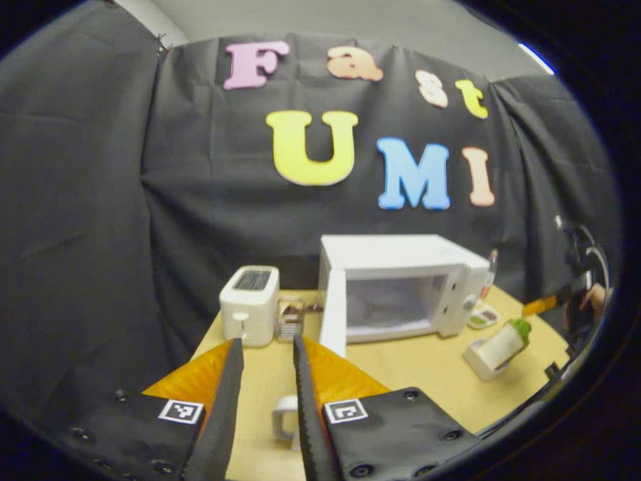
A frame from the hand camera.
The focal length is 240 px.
If you stretched a string from the spot at pixel [196, 393] straight to the spot at pixel [202, 157], how long would it be? Answer: 86.1 cm
how far away is the spot at pixel [196, 79] from the camera in this shot Answer: 64.1 cm
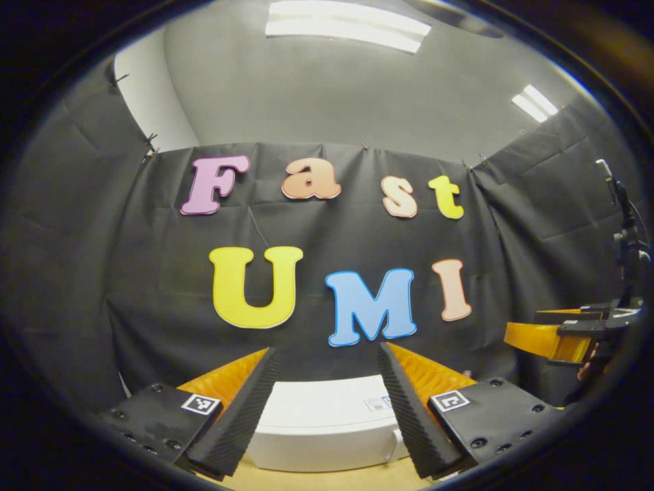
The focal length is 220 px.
If you stretched a string from the spot at pixel [405, 358] straight to the spot at pixel [445, 305], how long would it be? Answer: 83.3 cm
how far away is the spot at pixel [405, 358] from the camera in this shot Answer: 11.1 cm
